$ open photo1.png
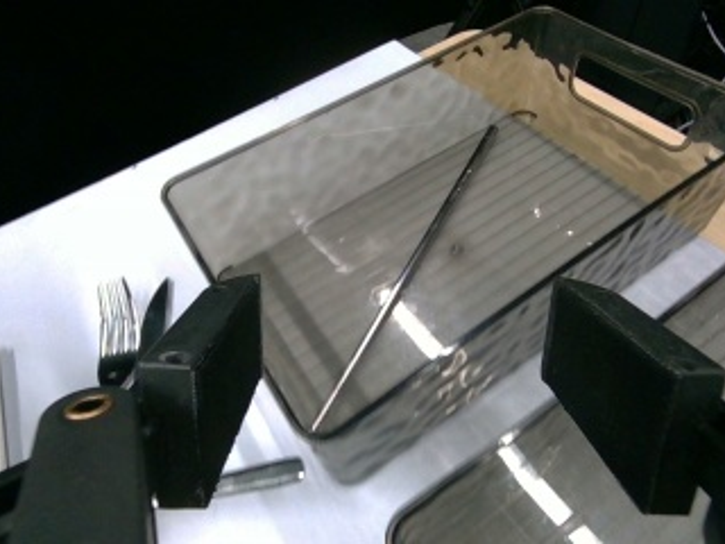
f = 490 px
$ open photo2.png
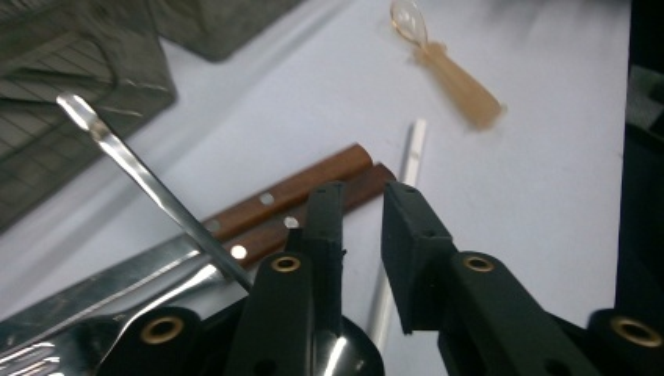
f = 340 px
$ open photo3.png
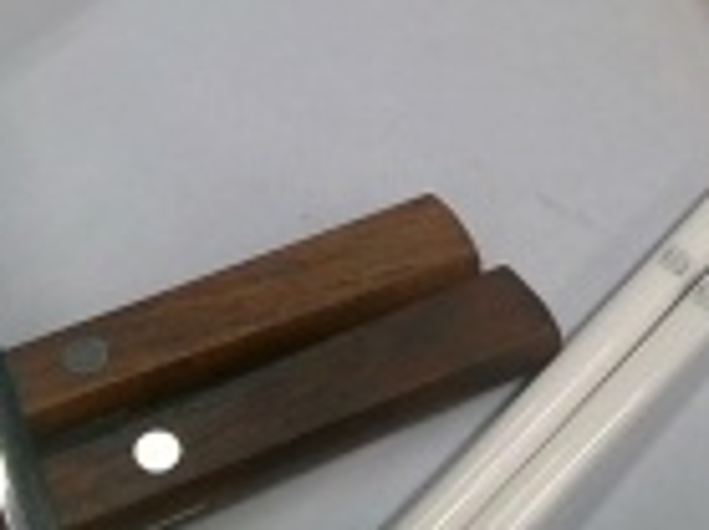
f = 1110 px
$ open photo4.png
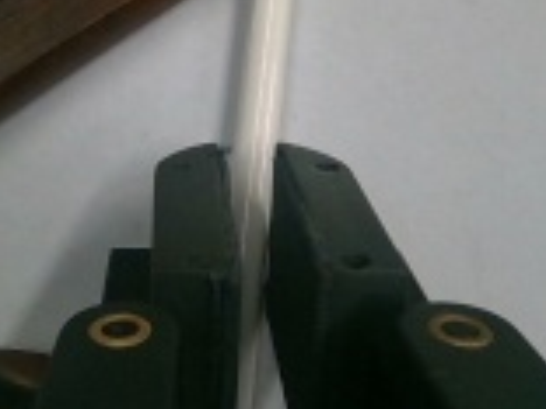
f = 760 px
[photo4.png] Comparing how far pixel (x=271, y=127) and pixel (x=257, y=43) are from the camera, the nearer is pixel (x=271, y=127).
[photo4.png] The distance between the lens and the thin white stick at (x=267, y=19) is 12 cm.
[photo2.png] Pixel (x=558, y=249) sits 17 cm from the camera.
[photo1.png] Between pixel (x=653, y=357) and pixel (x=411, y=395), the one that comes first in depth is pixel (x=653, y=357).
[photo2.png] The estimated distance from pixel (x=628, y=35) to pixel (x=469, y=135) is 23 cm.
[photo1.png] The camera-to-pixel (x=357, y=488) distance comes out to 22 cm.
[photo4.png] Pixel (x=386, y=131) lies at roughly 12 cm from the camera.
